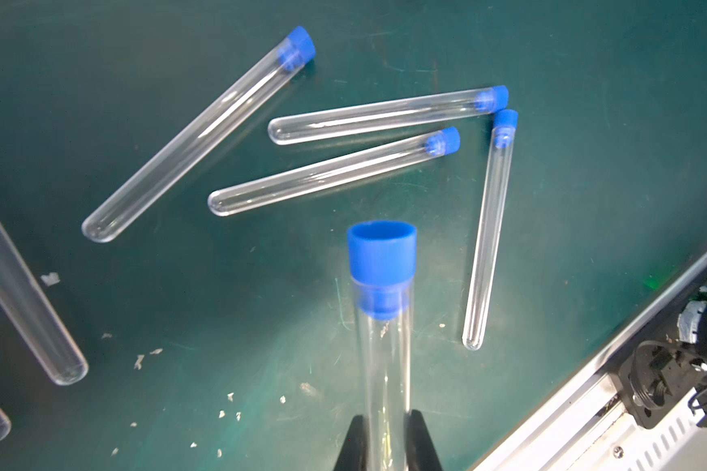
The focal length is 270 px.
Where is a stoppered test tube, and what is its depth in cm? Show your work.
Pixel: (339, 122)
Opposite edges: (268, 133), (507, 97)
Size in pixels = √((507 − 268)² + (133 − 97)²) = 242 px
Physical size ≈ 16.5 cm
Depth = focal length × physical size / size in pixels = 270 × 16.5 / 242 = 18.4 cm
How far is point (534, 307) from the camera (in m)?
0.215
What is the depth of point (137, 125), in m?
0.151
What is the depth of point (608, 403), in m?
0.239
